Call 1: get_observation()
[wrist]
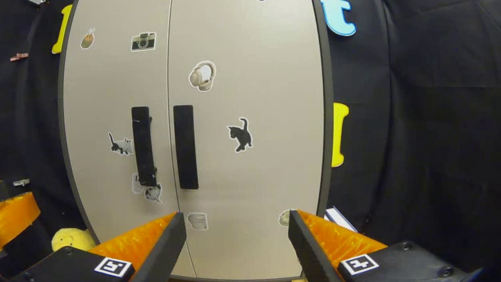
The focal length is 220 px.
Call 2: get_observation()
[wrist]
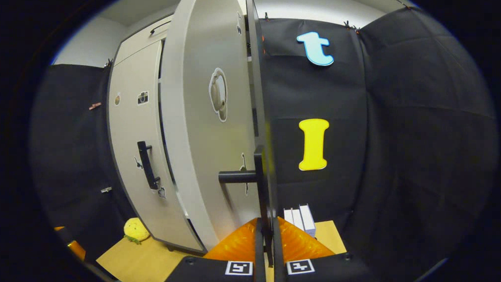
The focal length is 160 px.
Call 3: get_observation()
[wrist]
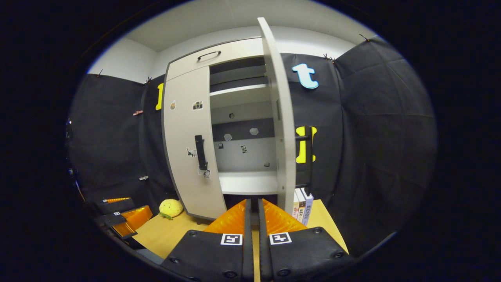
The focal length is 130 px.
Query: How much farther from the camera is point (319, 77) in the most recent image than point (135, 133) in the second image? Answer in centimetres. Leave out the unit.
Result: 39.7
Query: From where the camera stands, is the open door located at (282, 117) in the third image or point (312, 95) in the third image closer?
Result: open door located at (282, 117) in the third image
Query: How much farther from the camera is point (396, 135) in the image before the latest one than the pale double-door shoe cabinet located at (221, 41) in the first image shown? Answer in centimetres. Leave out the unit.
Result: 24.7
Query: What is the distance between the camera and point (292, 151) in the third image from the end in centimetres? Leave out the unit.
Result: 33.5
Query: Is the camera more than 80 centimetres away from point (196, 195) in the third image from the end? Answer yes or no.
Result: no
